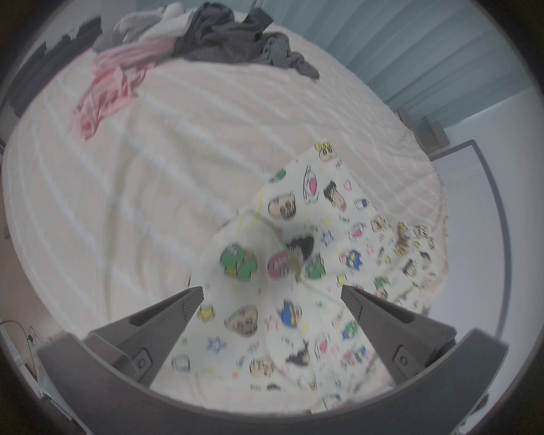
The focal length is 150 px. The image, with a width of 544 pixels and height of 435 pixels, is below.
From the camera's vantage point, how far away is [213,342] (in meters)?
0.15

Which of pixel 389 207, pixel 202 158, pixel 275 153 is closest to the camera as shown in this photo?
pixel 202 158

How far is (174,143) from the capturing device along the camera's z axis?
0.18m

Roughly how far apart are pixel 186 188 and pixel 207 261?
0.321ft

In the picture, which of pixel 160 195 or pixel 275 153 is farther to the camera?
pixel 275 153

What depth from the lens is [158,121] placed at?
172 millimetres

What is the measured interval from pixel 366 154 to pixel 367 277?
0.31 m

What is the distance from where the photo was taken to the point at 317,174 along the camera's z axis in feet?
0.84

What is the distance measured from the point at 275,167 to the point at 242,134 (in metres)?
0.08

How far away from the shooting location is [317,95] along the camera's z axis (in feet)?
1.08

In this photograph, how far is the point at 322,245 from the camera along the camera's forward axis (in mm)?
228

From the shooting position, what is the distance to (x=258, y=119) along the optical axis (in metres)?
0.23

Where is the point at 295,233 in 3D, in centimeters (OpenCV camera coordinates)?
(3.7, 2.4, 21.2)

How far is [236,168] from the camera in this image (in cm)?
20.4

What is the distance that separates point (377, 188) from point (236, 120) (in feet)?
1.20

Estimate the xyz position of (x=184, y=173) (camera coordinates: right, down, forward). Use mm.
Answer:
(-115, -59, 175)

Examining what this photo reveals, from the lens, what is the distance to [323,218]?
0.791 feet

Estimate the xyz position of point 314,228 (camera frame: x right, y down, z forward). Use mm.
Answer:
(69, 19, 228)

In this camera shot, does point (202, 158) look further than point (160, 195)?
Yes

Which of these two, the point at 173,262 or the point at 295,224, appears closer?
the point at 173,262

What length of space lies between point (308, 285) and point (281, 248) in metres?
0.07

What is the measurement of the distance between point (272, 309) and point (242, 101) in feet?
1.18

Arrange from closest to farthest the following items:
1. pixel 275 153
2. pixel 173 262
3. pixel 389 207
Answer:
pixel 173 262, pixel 275 153, pixel 389 207
